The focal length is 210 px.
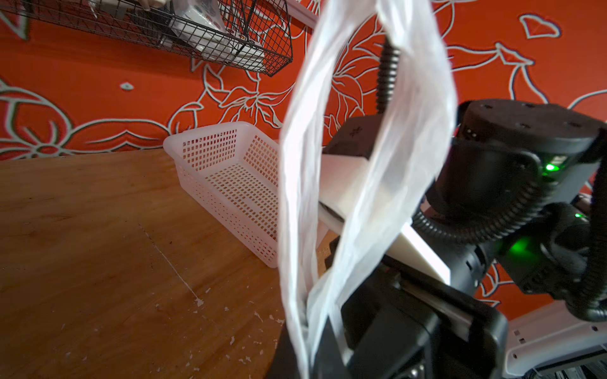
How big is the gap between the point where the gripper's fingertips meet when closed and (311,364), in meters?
0.03

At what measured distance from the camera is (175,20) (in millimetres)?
262

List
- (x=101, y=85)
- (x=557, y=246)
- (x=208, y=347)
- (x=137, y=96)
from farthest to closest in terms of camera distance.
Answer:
1. (x=137, y=96)
2. (x=101, y=85)
3. (x=208, y=347)
4. (x=557, y=246)

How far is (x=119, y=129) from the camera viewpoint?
457 mm

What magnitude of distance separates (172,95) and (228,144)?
158mm

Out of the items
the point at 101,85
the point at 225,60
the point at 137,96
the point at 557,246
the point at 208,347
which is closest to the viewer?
the point at 557,246

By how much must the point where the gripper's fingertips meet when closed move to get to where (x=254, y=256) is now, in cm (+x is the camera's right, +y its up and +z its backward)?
(-11.0, -9.3, -34.9)

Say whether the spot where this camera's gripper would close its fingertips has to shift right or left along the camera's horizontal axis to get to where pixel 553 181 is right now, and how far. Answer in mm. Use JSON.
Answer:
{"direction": "right", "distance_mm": 120}

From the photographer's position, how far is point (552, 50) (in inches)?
18.53

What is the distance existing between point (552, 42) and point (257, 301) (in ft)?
2.64

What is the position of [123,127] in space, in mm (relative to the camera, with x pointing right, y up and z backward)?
(-398, 113, -461)

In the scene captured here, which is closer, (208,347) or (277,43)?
(208,347)

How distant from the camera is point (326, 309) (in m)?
0.08

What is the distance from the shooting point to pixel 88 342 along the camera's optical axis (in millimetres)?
259

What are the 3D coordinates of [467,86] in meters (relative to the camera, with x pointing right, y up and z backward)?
(0.430, 0.245, -0.570)

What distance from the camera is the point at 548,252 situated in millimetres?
128

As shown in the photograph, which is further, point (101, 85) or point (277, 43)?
point (277, 43)

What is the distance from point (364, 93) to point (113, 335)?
0.80 metres

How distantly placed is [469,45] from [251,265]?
735mm

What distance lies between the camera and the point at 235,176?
578 mm

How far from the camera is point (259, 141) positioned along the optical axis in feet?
1.96

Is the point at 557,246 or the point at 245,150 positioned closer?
the point at 557,246

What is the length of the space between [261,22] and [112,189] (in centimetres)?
46.3

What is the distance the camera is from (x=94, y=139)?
1.427 ft

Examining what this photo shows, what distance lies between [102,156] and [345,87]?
70.9 cm

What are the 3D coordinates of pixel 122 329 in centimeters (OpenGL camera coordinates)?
(-24.3, -18.1, -27.9)

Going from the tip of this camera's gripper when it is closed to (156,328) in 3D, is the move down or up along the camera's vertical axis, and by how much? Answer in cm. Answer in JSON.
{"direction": "down", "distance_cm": 13.9}
